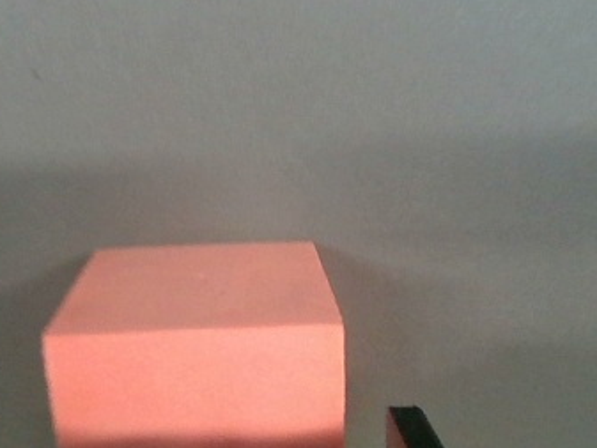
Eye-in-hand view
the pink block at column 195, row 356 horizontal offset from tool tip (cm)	0.3 to the right
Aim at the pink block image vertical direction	up
